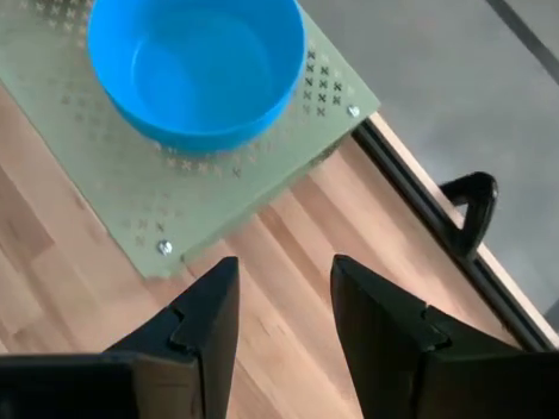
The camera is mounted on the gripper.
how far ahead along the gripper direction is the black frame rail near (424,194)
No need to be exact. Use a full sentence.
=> Ignoring sideways offset, the black frame rail near (424,194) is ahead of the fingertips along the gripper's pointing direction by 30 cm.
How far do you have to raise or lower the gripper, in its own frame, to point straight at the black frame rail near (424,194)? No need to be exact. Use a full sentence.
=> The gripper's vertical error to the black frame rail near (424,194), expressed in its own frame, is 8 cm down.
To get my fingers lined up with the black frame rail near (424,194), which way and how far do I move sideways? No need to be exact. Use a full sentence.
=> Seen from the wrist camera, the black frame rail near (424,194) is offset from the fingertips by 18 cm right.
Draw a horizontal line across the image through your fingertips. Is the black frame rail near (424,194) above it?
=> Yes.
